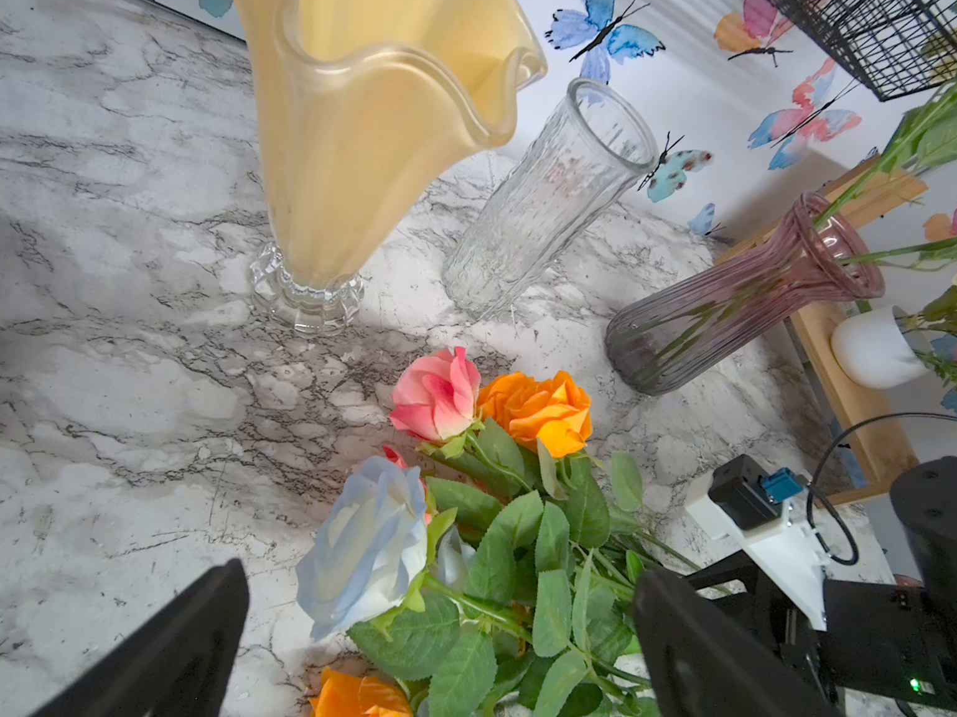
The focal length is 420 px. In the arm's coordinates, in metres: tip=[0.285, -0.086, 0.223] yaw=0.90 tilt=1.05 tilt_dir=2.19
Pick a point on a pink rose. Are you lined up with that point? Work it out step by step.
Pink rose: pixel (435, 394)
Going straight down, the gripper lands at: (331, 596)
Error right in the image ≈ 0.055 m
Error up in the image ≈ 0.103 m
Image right, in the arm's axes = (cos(yaw), sin(yaw)) = (cos(0.90), sin(0.90)) = (0.622, 0.783)
Image up, in the arm's axes = (-sin(yaw), cos(yaw)) = (-0.783, 0.622)
Move = error right · image right + error up · image up = 0.055 · (0.622, 0.783) + 0.103 · (-0.783, 0.622) = (-0.046, 0.107) m
New position = tip + move = (0.285, -0.086) + (-0.046, 0.107) = (0.239, 0.021) m
Distance to move = √((-0.046)² + 0.107²) = 0.116 m
Lined up (within 0.02 m)? 0.116 ≥ 0.02, so no
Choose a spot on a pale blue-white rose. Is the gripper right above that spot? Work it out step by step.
Pale blue-white rose: pixel (368, 555)
Going straight down, the gripper lands at: (331, 596)
Error right in the image ≈ 0.012 m
Error up in the image ≈ 0.014 m
Image right, in the arm's axes = (cos(yaw), sin(yaw)) = (cos(0.90), sin(0.90)) = (0.622, 0.783)
Image up, in the arm's axes = (-sin(yaw), cos(yaw)) = (-0.783, 0.622)
Move = error right · image right + error up · image up = 0.012 · (0.622, 0.783) + 0.014 · (-0.783, 0.622) = (-0.003, 0.018) m
New position = tip + move = (0.285, -0.086) + (-0.003, 0.018) = (0.282, -0.068) m
Distance to move = √((-0.003)² + 0.018²) = 0.018 m
Lined up (within 0.02 m)? 0.018 < 0.02, so yes
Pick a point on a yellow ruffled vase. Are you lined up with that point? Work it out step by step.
Yellow ruffled vase: pixel (393, 60)
Going straight down, the gripper lands at: (331, 596)
Error right in the image ≈ -0.026 m, ignoring height (the point only appears right of the landing spot because of the viewpoint)
Error up in the image ≈ 0.148 m
Image right, in the arm's axes = (cos(yaw), sin(yaw)) = (cos(0.90), sin(0.90)) = (0.622, 0.783)
Image up, in the arm's axes = (-sin(yaw), cos(yaw)) = (-0.783, 0.622)
Move = error right · image right + error up · image up = -0.026 · (0.622, 0.783) + 0.148 · (-0.783, 0.622) = (-0.132, 0.072) m
New position = tip + move = (0.285, -0.086) + (-0.132, 0.072) = (0.153, -0.014) m
Distance to move = √((-0.132)² + 0.072²) = 0.150 m
Lined up (within 0.02 m)? 0.150 ≥ 0.02, so no
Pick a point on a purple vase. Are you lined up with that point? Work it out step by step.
Purple vase: pixel (676, 332)
Going straight down, the gripper lands at: (331, 596)
Error right in the image ≈ 0.313 m
Error up in the image ≈ 0.212 m
Image right, in the arm's axes = (cos(yaw), sin(yaw)) = (cos(0.90), sin(0.90)) = (0.622, 0.783)
Image up, in the arm's axes = (-sin(yaw), cos(yaw)) = (-0.783, 0.622)
Move = error right · image right + error up · image up = 0.313 · (0.622, 0.783) + 0.212 · (-0.783, 0.622) = (0.029, 0.377) m
New position = tip + move = (0.285, -0.086) + (0.029, 0.377) = (0.314, 0.291) m
Distance to move = √(0.029² + 0.377²) = 0.378 m
Lined up (within 0.02 m)? 0.378 ≥ 0.02, so no
